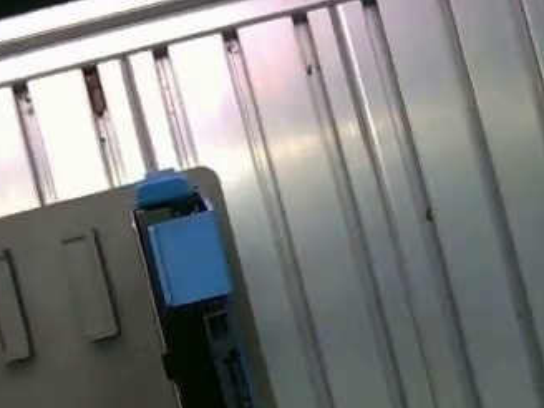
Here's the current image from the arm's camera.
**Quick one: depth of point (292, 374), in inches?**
It's roughly 14 in from the lens.

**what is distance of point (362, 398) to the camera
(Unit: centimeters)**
About 36 cm from the camera.

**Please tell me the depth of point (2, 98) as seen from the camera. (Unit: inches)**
Looks like 14 in.

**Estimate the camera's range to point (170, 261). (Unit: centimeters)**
The depth is 20 cm.

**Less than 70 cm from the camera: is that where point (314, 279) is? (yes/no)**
Yes

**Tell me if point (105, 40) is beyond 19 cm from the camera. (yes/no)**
Yes

